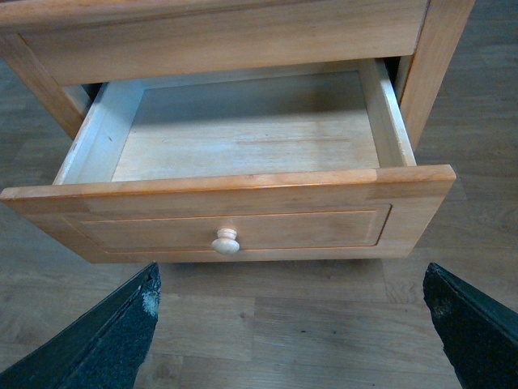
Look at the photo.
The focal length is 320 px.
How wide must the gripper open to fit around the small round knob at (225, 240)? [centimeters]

2.2 centimeters

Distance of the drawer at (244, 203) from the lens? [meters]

0.263 meters

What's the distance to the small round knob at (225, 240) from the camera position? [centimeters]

29.9 centimeters

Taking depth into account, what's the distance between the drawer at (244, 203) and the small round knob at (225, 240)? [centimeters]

5.3 centimeters

